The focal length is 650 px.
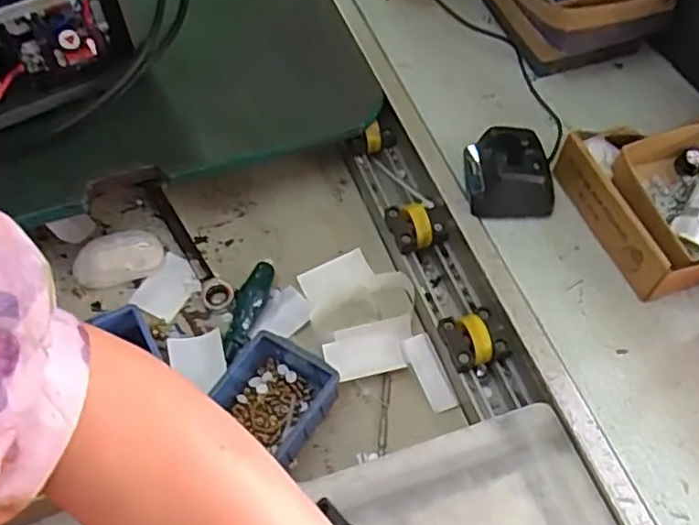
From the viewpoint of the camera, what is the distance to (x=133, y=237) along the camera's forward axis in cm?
71.7

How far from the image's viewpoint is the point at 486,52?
0.781 metres

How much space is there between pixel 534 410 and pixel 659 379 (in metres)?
0.112

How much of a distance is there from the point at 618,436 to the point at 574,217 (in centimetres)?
22.6

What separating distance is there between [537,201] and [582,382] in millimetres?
184

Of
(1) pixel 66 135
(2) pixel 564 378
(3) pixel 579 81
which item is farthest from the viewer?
(3) pixel 579 81

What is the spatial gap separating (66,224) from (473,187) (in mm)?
446

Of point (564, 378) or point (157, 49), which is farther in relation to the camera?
point (157, 49)

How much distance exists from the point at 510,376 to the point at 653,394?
12.4 centimetres

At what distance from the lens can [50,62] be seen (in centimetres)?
69.8

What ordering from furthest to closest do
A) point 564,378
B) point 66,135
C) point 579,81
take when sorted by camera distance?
point 579,81
point 66,135
point 564,378

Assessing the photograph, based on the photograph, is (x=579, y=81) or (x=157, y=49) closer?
(x=157, y=49)

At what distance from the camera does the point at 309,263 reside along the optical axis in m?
0.719

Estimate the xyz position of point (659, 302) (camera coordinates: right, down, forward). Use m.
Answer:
(0.284, 0.040, 0.606)

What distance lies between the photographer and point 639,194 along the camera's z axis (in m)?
0.627

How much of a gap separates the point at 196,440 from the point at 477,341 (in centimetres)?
40.9

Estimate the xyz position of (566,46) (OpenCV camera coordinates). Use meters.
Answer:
(0.233, -0.228, 0.738)

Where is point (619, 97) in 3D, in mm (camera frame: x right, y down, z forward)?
(312, -186, 789)

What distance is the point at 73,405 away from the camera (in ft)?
0.740

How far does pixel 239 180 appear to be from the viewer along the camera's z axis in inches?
30.28

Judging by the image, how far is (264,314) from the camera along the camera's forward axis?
0.672 m

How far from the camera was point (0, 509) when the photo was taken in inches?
9.01
